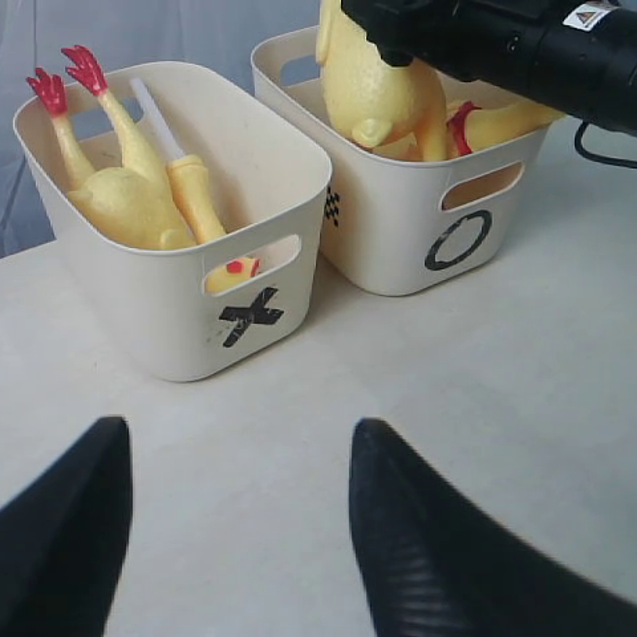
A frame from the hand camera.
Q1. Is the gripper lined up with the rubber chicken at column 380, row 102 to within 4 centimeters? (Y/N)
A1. N

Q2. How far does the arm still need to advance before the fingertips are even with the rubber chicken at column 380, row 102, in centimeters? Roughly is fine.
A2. I'd say 38 centimeters.

